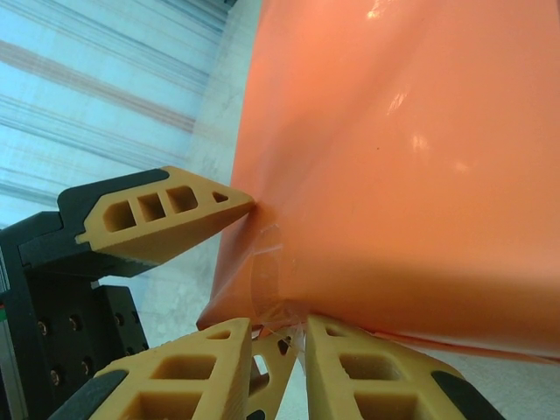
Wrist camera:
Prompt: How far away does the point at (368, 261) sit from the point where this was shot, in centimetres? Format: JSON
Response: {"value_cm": 7.1}

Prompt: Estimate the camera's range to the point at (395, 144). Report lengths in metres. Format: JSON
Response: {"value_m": 0.076}

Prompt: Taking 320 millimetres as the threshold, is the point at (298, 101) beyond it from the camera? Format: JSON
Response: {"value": false}

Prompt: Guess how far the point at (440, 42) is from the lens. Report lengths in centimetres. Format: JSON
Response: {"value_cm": 7.1}

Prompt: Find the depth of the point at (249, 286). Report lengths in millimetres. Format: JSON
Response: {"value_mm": 111}

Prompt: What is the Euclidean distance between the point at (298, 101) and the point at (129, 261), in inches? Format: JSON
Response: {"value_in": 3.7}

